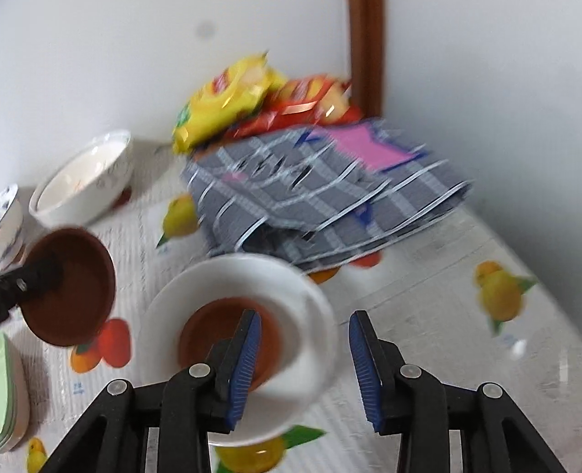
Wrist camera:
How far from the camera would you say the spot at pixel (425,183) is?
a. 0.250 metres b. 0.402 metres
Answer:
a.
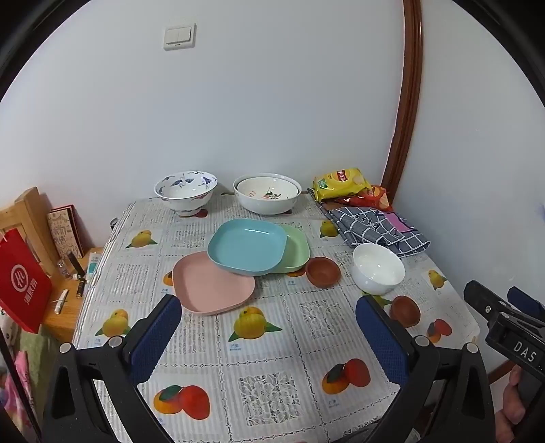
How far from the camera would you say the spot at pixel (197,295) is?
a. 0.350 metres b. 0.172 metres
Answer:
a.
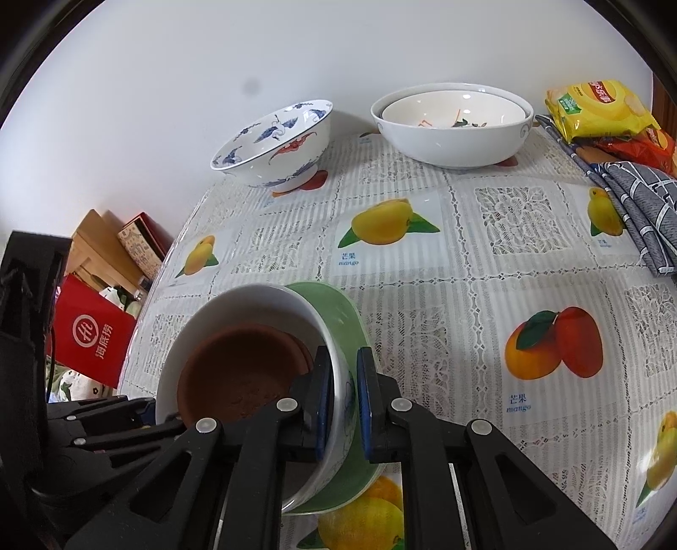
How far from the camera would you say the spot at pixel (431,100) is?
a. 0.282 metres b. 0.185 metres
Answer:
a.
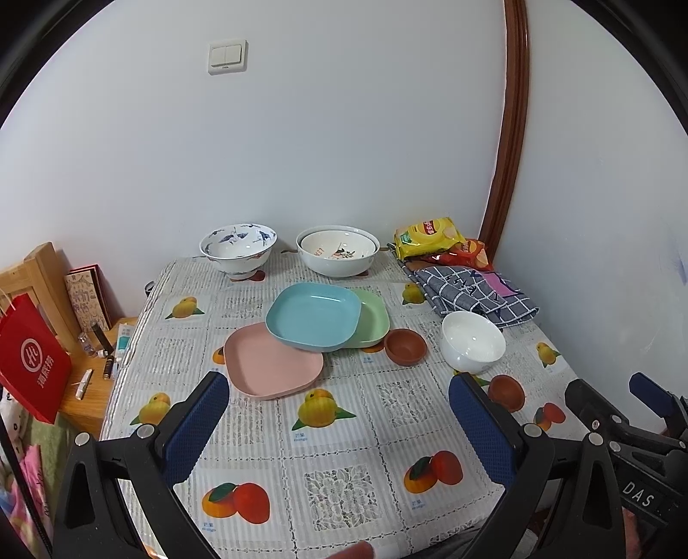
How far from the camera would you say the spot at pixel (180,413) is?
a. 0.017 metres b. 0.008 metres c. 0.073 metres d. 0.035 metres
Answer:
c.
